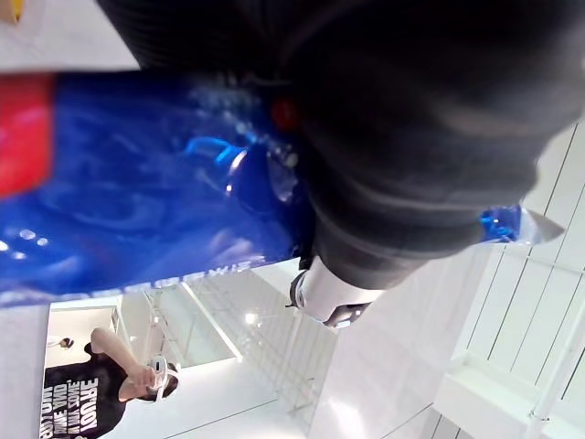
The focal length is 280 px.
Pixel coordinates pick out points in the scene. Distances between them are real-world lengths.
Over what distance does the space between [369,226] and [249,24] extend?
5.3 centimetres

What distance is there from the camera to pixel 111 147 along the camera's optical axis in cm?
5.5

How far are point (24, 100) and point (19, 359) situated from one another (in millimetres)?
421

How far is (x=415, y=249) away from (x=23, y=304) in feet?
0.299

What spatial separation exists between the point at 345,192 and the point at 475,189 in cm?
2.6

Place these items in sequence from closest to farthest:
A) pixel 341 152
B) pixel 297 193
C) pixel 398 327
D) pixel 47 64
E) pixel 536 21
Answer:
1. pixel 536 21
2. pixel 341 152
3. pixel 297 193
4. pixel 47 64
5. pixel 398 327

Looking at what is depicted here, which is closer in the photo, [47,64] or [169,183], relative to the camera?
[169,183]

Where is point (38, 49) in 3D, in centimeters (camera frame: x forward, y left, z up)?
(25.6, 25.4, 17.5)

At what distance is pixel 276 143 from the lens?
0.225ft

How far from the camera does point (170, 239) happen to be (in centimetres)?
6.4

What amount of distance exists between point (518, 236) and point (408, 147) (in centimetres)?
16.5

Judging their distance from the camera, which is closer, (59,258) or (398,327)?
(59,258)

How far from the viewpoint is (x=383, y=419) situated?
3.336ft

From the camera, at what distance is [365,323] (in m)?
0.765

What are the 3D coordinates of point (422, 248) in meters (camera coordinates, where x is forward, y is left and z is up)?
(0.065, -0.029, -0.004)

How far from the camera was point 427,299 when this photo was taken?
0.954 m

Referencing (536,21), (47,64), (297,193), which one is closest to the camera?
(536,21)

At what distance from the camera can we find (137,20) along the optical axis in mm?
76

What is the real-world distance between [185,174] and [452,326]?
1344 millimetres

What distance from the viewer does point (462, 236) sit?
6.5 cm

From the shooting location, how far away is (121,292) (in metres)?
0.065

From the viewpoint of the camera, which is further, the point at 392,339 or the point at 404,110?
the point at 392,339

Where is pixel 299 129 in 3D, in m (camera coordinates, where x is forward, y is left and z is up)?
(0.067, 0.001, 0.025)
